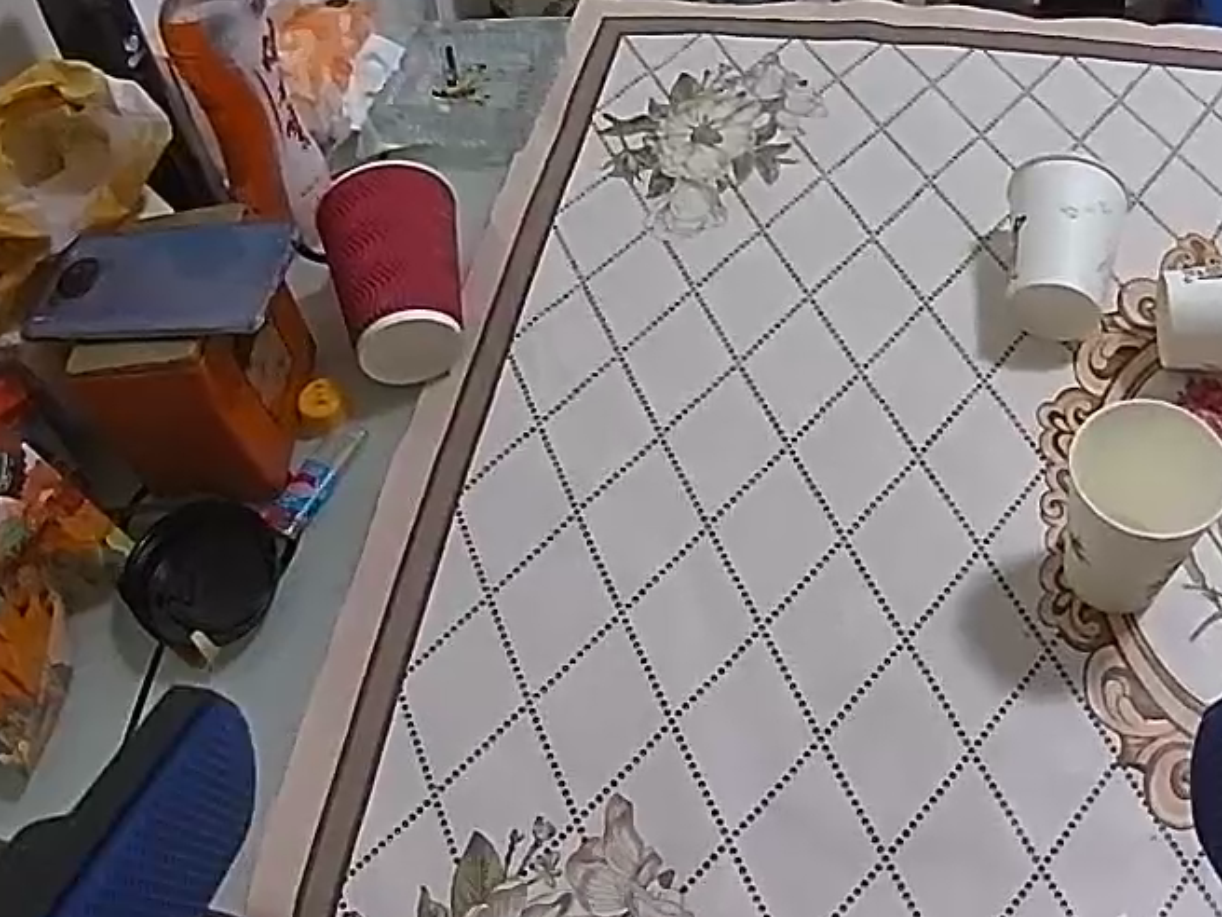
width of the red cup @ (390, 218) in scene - 7.5 cm.
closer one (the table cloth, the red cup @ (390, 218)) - The table cloth.
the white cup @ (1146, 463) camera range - 48.6 cm.
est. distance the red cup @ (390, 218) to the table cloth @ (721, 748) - 34.9 cm.
